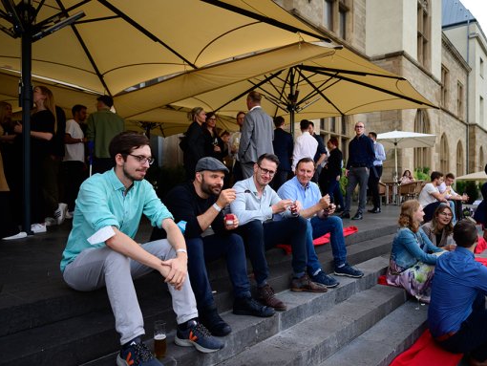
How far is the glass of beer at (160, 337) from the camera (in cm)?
221.7
